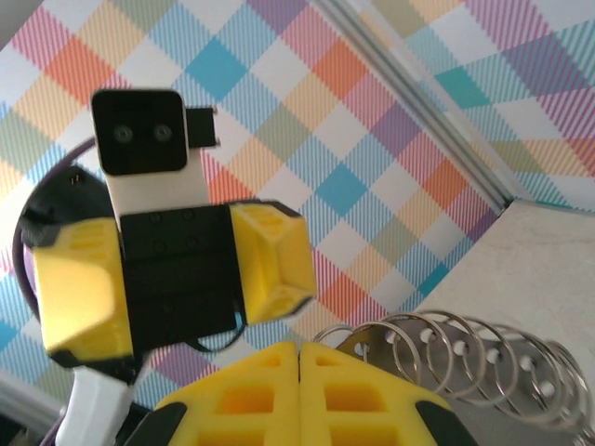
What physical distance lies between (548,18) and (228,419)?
54.5 cm

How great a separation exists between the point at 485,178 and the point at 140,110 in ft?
2.71

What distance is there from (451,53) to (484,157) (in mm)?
285

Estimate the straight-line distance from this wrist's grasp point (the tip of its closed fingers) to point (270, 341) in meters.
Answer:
0.78

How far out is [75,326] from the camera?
108mm

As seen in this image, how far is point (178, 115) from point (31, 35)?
666 millimetres

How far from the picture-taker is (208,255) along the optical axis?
18.9 cm

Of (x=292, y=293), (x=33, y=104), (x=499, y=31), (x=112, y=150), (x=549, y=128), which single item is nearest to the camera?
(x=292, y=293)

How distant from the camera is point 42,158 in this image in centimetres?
67.8

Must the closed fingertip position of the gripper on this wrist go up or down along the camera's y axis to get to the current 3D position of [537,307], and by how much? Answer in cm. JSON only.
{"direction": "down", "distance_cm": 10.0}

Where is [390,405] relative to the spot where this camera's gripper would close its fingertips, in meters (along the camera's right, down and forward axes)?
(0.015, -0.004, -0.030)

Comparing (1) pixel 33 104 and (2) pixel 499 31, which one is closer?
(2) pixel 499 31

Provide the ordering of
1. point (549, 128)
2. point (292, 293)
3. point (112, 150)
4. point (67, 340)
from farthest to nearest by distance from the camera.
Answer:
point (549, 128)
point (112, 150)
point (292, 293)
point (67, 340)

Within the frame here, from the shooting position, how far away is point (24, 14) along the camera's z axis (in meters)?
0.64

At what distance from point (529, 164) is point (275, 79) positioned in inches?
20.19

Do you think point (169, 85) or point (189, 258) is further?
point (169, 85)

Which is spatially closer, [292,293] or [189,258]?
[292,293]

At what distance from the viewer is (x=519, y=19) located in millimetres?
450

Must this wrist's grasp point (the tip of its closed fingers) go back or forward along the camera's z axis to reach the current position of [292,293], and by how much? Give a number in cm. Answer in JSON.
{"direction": "forward", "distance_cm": 3.9}

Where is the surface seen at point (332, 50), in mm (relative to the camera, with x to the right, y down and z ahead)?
(79, -349, 731)

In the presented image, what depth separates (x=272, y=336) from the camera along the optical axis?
830 millimetres

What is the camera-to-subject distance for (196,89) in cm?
70.1

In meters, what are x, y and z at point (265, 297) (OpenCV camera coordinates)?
(-0.011, 0.028, 0.142)

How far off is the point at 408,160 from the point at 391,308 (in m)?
0.35

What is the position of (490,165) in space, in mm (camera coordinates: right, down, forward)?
(433, -129, 798)

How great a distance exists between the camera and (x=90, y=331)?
0.354ft

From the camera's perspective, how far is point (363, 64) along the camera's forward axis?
29.44 inches
